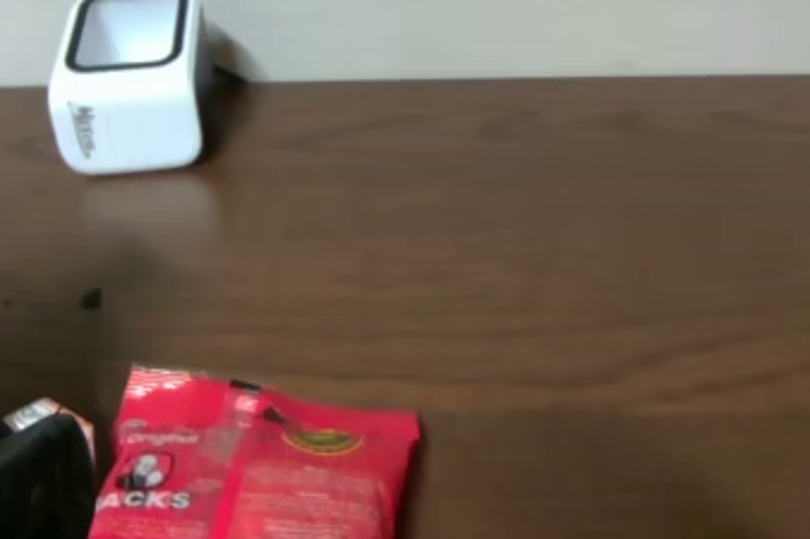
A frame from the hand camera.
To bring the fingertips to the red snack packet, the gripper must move 6.9 centimetres to the left, 11.5 centimetres down and 11.0 centimetres forward.
